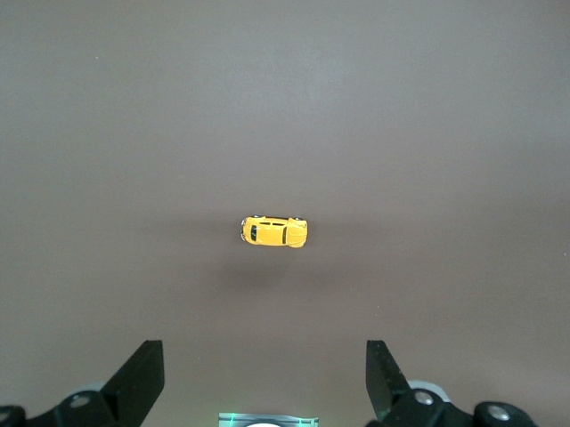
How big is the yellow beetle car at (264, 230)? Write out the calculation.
Physical size ≈ 10.8 cm
Endpoints: (240, 229), (306, 233)
Size in pixels = √((306 - 240)² + (233 - 229)²) = 66 px
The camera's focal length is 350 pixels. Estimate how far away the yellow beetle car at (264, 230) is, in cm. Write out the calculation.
Distance = focal length · physical size / size in pixels = 350 · 10.8 / 66 = 57.3 cm
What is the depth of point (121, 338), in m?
0.632
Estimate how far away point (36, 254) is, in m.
0.595
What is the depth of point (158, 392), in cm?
15.1
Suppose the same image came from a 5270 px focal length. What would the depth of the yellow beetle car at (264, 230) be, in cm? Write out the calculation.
Distance = focal length · physical size / size in pixels = 5270 · 10.8 / 66 = 862.4 cm
